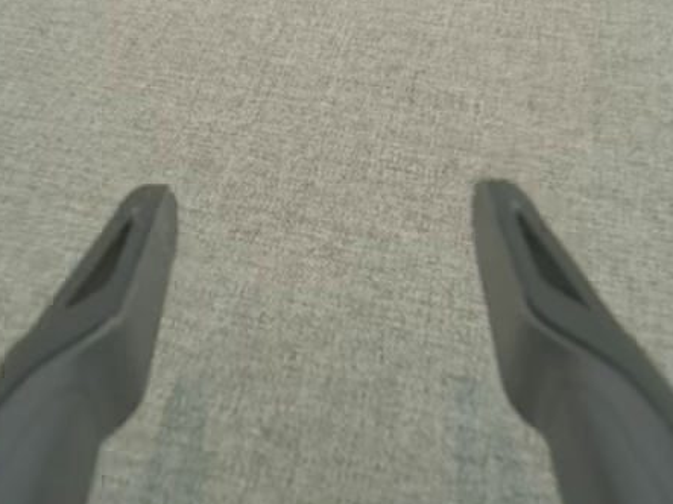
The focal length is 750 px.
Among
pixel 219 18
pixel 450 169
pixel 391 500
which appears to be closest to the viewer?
pixel 391 500

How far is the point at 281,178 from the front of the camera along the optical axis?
0.158 meters

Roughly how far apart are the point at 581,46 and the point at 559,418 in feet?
0.421

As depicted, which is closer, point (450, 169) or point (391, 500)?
point (391, 500)

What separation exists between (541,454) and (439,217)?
0.159 ft

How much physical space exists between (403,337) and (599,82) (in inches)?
3.36

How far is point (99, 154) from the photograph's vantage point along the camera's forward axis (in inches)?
6.34

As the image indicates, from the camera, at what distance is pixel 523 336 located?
8.8cm

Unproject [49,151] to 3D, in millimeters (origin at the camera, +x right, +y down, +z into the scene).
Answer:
(-64, -22, 161)

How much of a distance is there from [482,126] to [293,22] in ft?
0.190

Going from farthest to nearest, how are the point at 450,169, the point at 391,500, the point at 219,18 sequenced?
the point at 219,18
the point at 450,169
the point at 391,500

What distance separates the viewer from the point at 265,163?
0.160 metres

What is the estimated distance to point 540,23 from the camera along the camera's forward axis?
192 mm

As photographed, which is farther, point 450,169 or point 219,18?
point 219,18

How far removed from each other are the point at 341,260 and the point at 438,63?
0.064m

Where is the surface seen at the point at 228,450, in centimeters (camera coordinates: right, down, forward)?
(-1.8, 3.2, 12.6)

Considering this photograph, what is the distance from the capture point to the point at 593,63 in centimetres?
18.2

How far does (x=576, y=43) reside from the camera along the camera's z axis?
0.187m

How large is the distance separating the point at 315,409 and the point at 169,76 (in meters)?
0.090

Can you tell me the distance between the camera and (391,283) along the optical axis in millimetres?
144

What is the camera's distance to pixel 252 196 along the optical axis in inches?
6.08

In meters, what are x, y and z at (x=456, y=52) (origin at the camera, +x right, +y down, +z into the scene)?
(0.030, -0.050, 0.184)

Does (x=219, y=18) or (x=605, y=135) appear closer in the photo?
(x=605, y=135)
